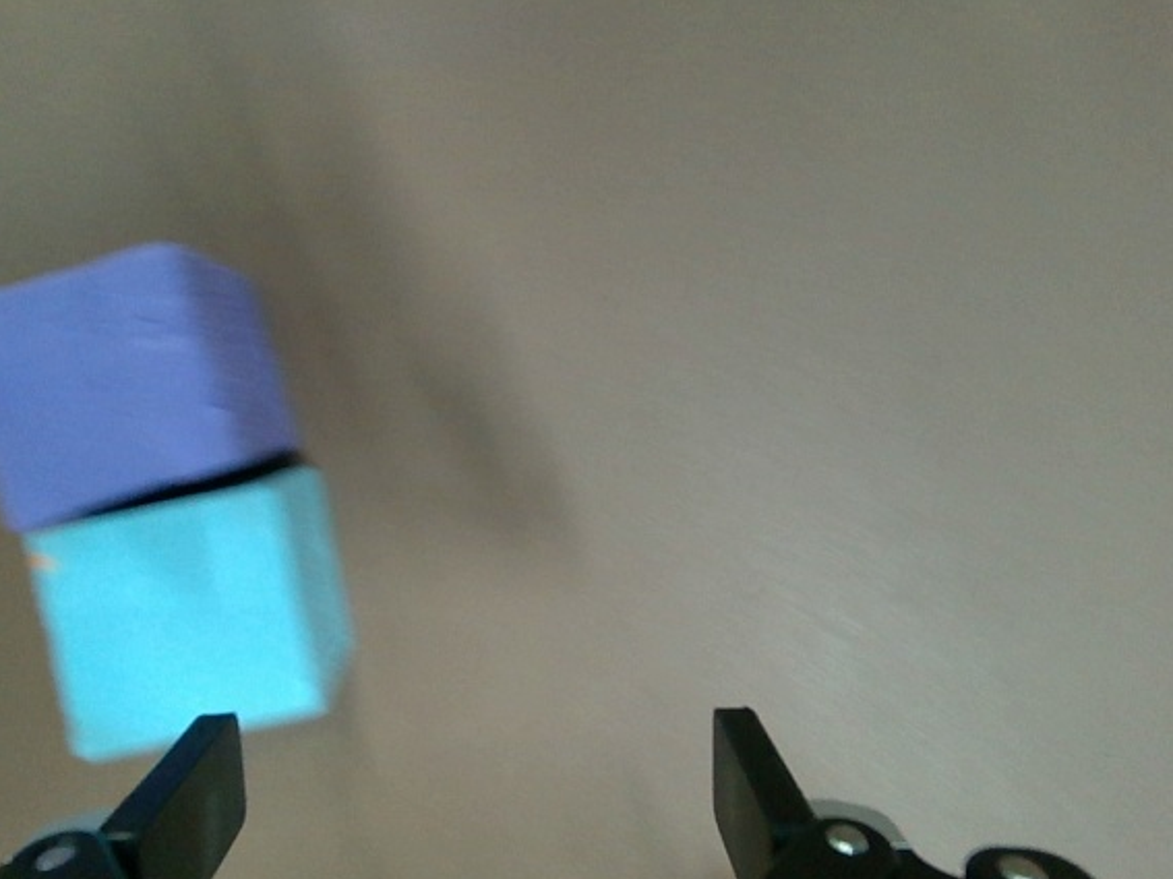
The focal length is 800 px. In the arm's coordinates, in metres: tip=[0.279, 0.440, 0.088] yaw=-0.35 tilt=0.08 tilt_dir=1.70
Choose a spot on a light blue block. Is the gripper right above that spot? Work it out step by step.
Light blue block: pixel (187, 623)
Spot straight below the gripper: (506, 601)
Gap right in the picture: about -0.077 m
Gap up in the picture: about 0.010 m (measured parallel to the ground, though from here the point appears below the landing spot)
Picture right, in the arm's axes = (cos(yaw), sin(yaw)) = (cos(-0.35), sin(-0.35)) = (0.939, -0.343)
Picture up, in the arm's axes = (-sin(yaw), cos(yaw)) = (0.343, 0.939)
Move = gap right * picture right + gap up * picture up = -0.077 * (0.939, -0.343) + 0.010 * (0.343, 0.939) = (-0.069, 0.036) m
New position = tip + move = (0.279, 0.440) + (-0.069, 0.036) = (0.210, 0.476) m
Distance to move = sqrt((-0.069)^2 + 0.036^2) = 0.078 m
Lined up (within 0.02 m)? 0.078 >= 0.02, so no
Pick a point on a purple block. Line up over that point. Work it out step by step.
Purple block: pixel (116, 375)
Spot straight below the gripper: (506, 601)
Gap right in the picture: about -0.089 m
Gap up in the picture: about 0.073 m
Picture right, in the arm's axes = (cos(yaw), sin(yaw)) = (cos(-0.35), sin(-0.35)) = (0.939, -0.343)
Picture up, in the arm's axes = (-sin(yaw), cos(yaw)) = (0.343, 0.939)
Move = gap right * picture right + gap up * picture up = -0.089 * (0.939, -0.343) + 0.073 * (0.343, 0.939) = (-0.059, 0.099) m
New position = tip + move = (0.279, 0.440) + (-0.059, 0.099) = (0.220, 0.539) m
Distance to move = sqrt((-0.059)^2 + 0.099^2) = 0.115 m
Already lined up (within 0.02 m)? 0.115 >= 0.02, so no
